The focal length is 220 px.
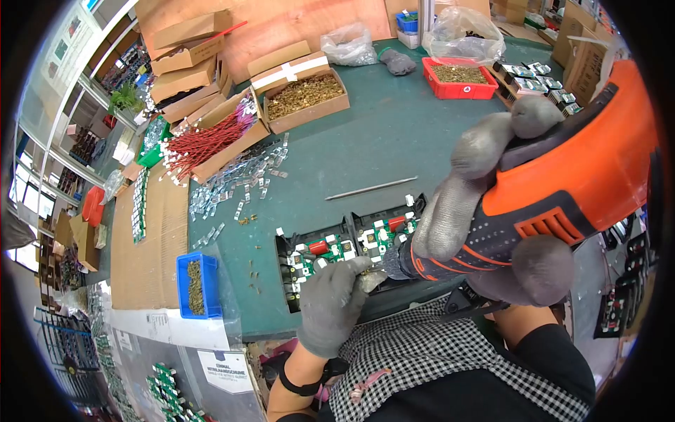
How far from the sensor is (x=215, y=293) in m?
0.395

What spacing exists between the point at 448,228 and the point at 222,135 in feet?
1.679

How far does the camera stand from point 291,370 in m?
0.231

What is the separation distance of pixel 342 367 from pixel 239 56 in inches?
37.86

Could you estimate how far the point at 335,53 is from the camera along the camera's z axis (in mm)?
510

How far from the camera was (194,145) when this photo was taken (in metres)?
0.434

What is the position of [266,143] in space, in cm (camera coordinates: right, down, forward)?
(-17.4, -15.1, 52.2)

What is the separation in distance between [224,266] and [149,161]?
1.917ft

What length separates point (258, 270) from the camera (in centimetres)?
40.7

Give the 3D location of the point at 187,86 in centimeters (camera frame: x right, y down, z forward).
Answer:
(-44.0, -34.9, 46.9)

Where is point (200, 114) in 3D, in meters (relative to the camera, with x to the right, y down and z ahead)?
(-0.451, -0.298, 0.586)

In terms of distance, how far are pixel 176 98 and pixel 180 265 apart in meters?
0.513

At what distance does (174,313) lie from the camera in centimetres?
40.1

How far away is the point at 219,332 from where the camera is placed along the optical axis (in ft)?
1.210

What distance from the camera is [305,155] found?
48.2 centimetres

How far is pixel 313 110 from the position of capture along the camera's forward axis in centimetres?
48.7
